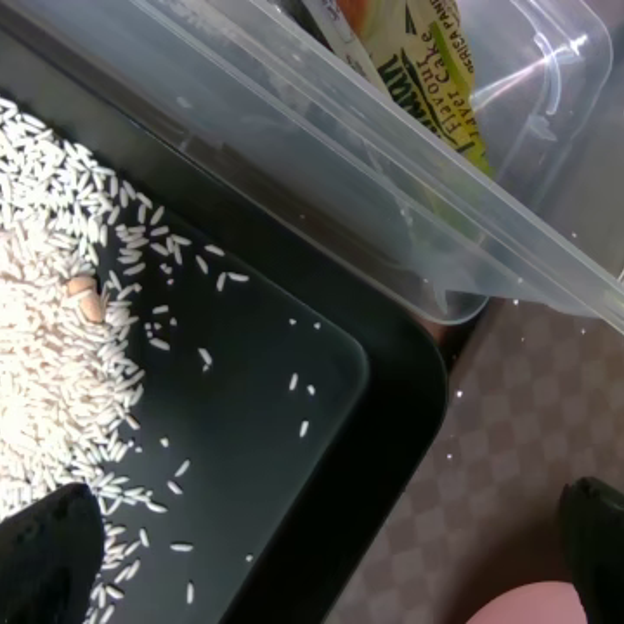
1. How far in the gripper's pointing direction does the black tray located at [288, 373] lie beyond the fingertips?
approx. 9.9 centimeters
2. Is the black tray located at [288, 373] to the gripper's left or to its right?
left
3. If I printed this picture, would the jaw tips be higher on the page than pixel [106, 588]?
yes
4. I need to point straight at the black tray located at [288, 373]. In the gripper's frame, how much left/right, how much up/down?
left by 1.3 centimeters and down by 3.5 centimeters
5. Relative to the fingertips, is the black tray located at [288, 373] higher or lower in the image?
higher
